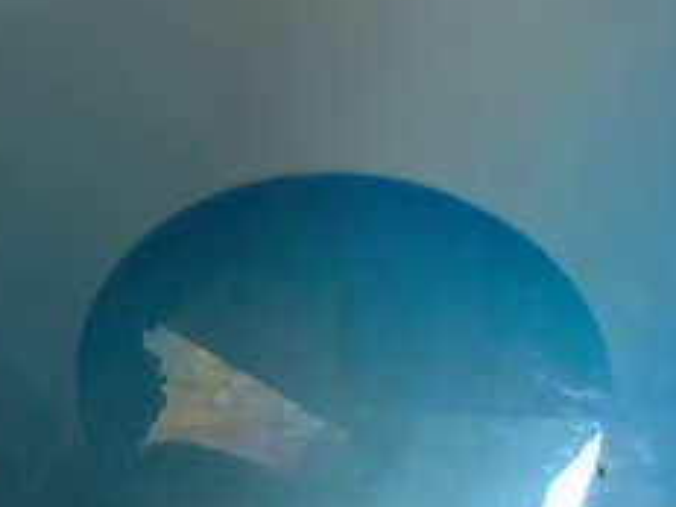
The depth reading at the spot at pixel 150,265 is 0.076 meters.
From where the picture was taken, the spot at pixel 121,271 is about 0.077 meters away.
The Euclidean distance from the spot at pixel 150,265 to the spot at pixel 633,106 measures 0.039 meters.
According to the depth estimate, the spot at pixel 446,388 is 0.080 meters from the camera.
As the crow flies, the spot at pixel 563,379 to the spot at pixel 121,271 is 0.037 meters.
